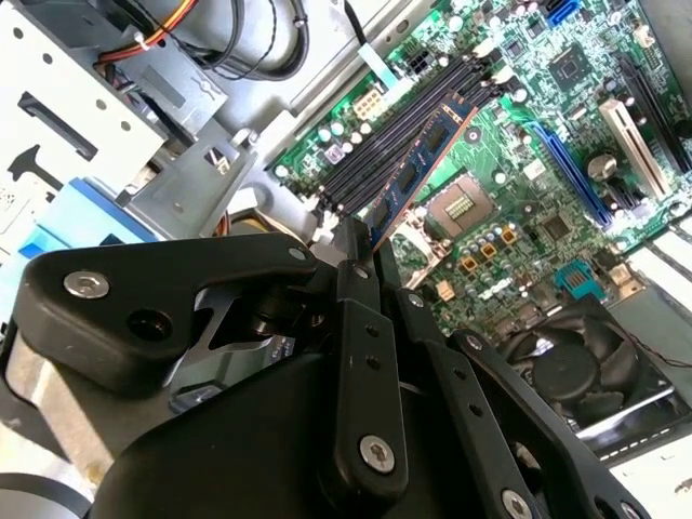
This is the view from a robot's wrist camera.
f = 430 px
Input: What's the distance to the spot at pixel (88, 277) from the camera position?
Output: 73 millimetres
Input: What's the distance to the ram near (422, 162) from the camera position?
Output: 135 millimetres
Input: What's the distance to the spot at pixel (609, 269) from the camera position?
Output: 331 millimetres
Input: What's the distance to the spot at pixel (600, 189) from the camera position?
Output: 321 millimetres
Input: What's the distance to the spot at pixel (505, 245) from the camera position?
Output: 344 millimetres
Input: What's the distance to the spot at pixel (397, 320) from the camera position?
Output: 114 millimetres
